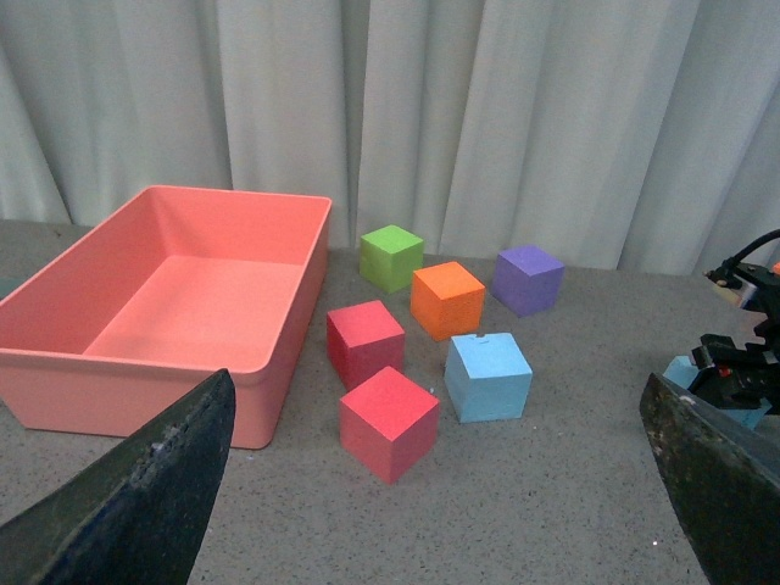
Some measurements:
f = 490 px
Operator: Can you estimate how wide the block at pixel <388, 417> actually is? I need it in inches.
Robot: 3.3 inches.
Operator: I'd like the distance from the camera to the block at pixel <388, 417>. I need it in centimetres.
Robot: 38.5 centimetres.
